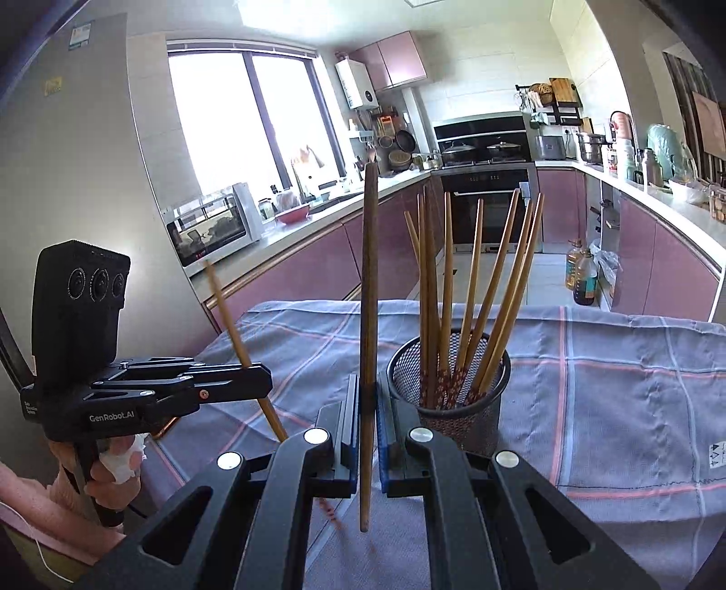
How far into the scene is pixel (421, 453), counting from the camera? Approx. 7.3 cm.
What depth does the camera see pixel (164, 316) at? Approx. 50.3 cm.
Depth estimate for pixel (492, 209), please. Approx. 199.5 cm.
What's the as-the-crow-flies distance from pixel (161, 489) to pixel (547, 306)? Approx. 55.6 cm.
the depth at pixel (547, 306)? Approx. 31.7 cm.
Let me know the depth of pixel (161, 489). Approx. 22.5 cm.
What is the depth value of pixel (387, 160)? Approx. 241.5 cm.
